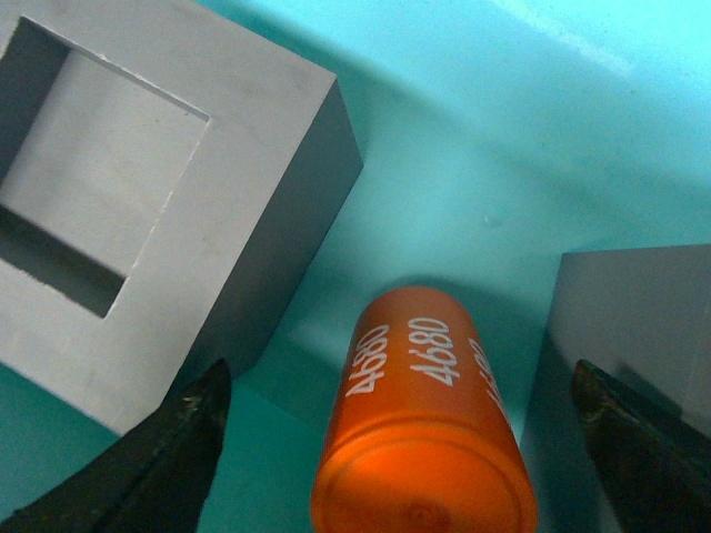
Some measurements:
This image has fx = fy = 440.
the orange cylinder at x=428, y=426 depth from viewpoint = 0.08 metres.
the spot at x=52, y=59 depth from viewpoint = 0.11 metres.
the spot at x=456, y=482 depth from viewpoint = 0.08 metres.
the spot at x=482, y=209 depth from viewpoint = 0.17 metres.
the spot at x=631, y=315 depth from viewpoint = 0.11 metres.
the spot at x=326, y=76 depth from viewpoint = 0.09 metres.
